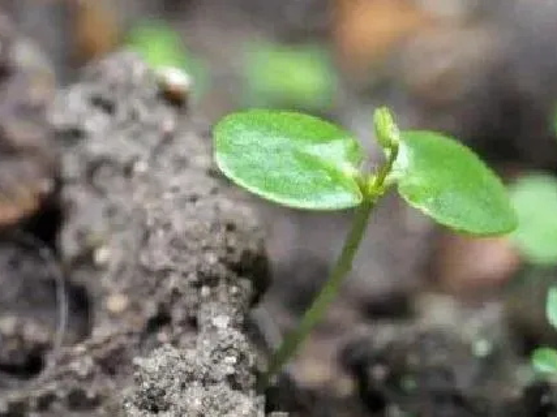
Tell me the actual length of the thin plant stem located at <322, 295>. Measure in centimetres. Reply in plain English. The object referred to as the thin plant stem located at <322, 295> is roughly 1.7 centimetres long.
Estimate the camera's range to the thin plant stem located at <322, 295>. Measure in centimetres. Reply in plain English. Relative to the camera, the thin plant stem located at <322, 295> sits at a depth of 12.9 centimetres.
how far between the porous rock located at <148, 280> and the green sprout in soil located at <345, 184>
Measure in centimetres. Reply in plain English. The green sprout in soil located at <345, 184> lies at a distance from the porous rock located at <148, 280> of about 2.3 centimetres.
